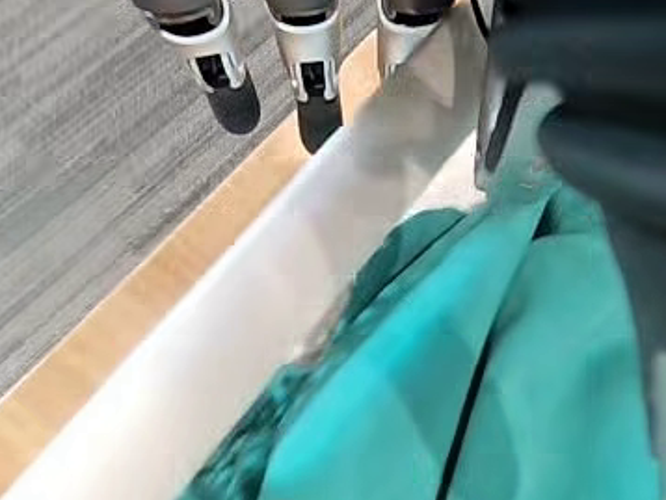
[request] Q: distance between pixel [633, 238] and pixel [661, 421] in cm? Number only.
[reply] 3.1
[request] Relative to the camera, is pixel [633, 238] farther off than pixel [101, 173]? Answer yes or no.
[reply] no
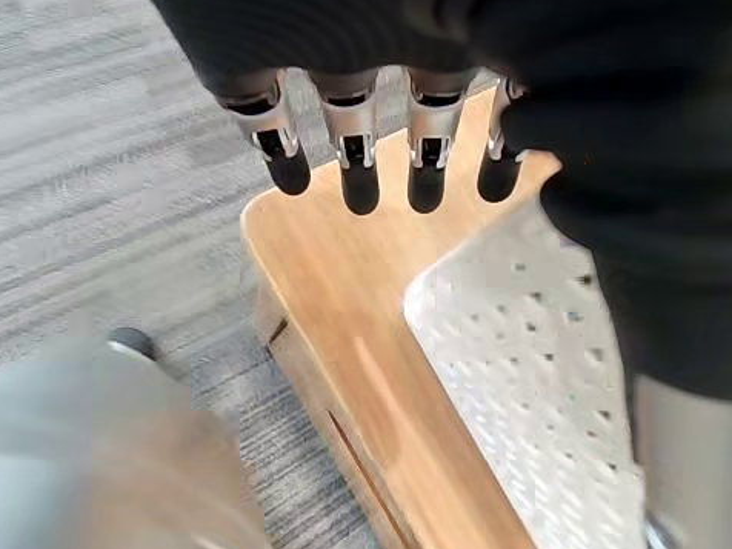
[request] Q: distance between pixel [154, 232] and pixel [565, 176] in cm? Number only.
[reply] 63.2
[request] Relative to the camera, is pixel [240, 69] farther off than pixel [565, 176]? Answer yes or no.
[reply] yes
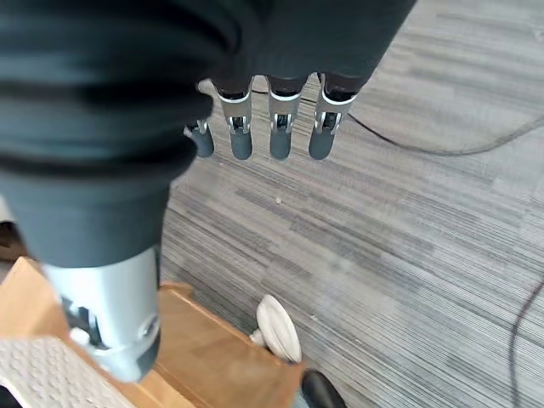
[request] Q: distance between pixel [258, 206] and pixel [201, 340] in cm? Number only.
[reply] 35.9
